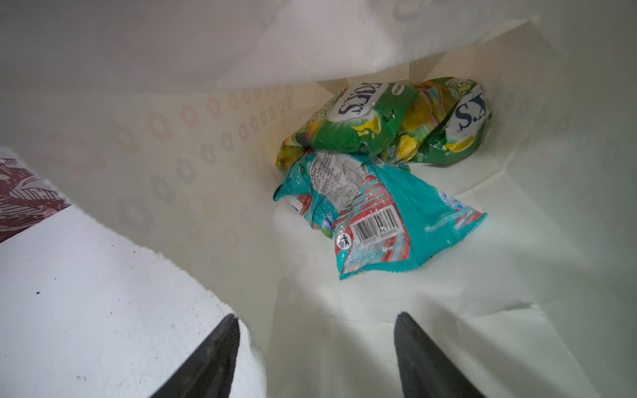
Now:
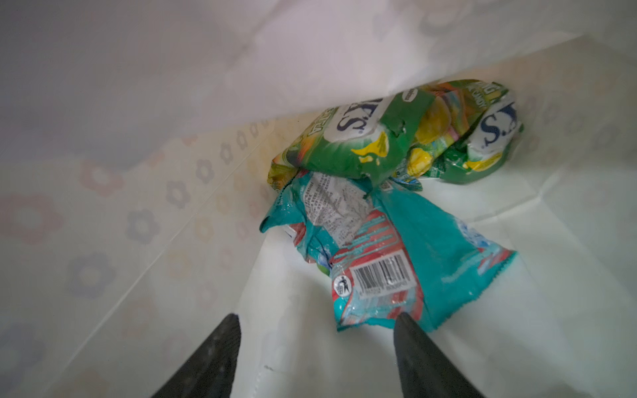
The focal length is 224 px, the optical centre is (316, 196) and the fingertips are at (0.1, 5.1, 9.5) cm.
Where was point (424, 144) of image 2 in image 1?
[410, 131]
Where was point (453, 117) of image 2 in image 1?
[433, 108]
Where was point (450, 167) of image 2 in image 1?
[432, 150]
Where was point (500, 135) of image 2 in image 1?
[472, 121]
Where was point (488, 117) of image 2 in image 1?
[461, 106]
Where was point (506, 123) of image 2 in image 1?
[476, 111]
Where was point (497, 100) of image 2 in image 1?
[468, 91]
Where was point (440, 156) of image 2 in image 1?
[424, 142]
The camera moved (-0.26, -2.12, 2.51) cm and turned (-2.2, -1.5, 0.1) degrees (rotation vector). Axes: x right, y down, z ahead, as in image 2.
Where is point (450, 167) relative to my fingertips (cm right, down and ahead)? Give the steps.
Same point in image 1: (432, 150)
Lens distortion: small, but non-square pixels can throw off triangulation
Depth ≈ 18.3 cm
Right of the camera ≈ 11.0 cm
Down from the camera ≈ -2.2 cm
From the fingertips = (right, down, depth) − fingertips = (11.0, -2.2, 18.3) − (0.1, 5.1, 9.5) = (10.9, -7.3, 8.8) cm
Between the fingers? no
